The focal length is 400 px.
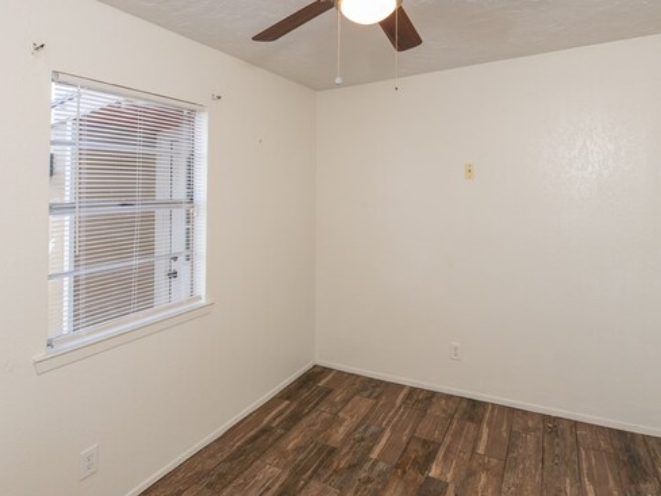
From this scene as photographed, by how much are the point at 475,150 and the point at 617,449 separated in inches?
83.5

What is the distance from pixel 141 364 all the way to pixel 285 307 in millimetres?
1301

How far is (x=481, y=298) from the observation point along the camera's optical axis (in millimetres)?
2919

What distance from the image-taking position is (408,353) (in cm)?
326

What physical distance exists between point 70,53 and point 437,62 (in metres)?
2.18

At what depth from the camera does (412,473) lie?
2.21 m

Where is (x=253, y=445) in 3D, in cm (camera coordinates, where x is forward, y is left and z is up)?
(253, 48, -123)

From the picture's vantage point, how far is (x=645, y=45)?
2305mm

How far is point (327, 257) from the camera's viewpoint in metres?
3.60

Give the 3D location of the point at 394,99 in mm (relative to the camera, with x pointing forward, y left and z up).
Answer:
(3168, -518, 1197)

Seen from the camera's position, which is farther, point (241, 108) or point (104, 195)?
point (241, 108)

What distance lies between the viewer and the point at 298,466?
90.5 inches

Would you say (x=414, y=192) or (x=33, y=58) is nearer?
(x=33, y=58)

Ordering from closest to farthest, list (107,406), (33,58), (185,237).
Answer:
(33,58) → (107,406) → (185,237)

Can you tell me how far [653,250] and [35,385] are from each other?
335 cm

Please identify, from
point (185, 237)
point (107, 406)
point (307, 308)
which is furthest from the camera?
point (307, 308)

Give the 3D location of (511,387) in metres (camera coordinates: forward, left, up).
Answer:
(2.87, -1.34, -1.02)

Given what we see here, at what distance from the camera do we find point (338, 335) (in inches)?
141

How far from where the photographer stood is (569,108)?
8.36 ft

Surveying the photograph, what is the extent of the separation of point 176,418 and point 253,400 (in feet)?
2.29

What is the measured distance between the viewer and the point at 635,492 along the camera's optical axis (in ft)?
6.49

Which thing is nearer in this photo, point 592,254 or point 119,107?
point 119,107

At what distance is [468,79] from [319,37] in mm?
1192
